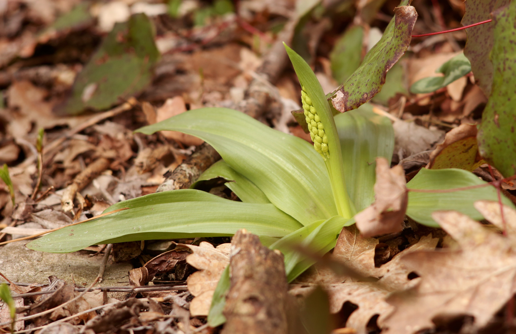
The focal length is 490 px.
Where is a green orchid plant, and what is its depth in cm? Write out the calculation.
Pixel: (276, 183)
Edge pixels: (30, 244), (474, 175)
Span in the image = sqrt((474 - 30)^2 + (244 - 175)^2) = 449 px
Actual span ≈ 16.4 cm
Distance = focal length * actual span / span in the image = 490 * 16.4 / 449 = 17.9 cm
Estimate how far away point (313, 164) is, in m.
0.19
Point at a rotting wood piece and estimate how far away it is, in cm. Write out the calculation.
Pixel: (190, 169)
Edge pixels: (156, 191), (215, 149)
Span in the image = sqrt((215 - 156)^2 + (191 - 149)^2) = 72 px
Actual span ≈ 3.1 cm
Distance = focal length * actual span / span in the image = 490 * 3.1 / 72 = 21.1 cm
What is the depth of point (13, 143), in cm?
28.3
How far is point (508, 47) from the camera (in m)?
0.15
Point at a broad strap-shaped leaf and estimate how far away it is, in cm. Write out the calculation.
Pixel: (169, 222)
Edge pixels: (27, 244), (297, 222)
Span in the image = sqrt((297 - 27)^2 + (244 - 222)^2) = 271 px
Actual span ≈ 9.5 cm
Distance = focal length * actual span / span in the image = 490 * 9.5 / 271 = 17.2 cm
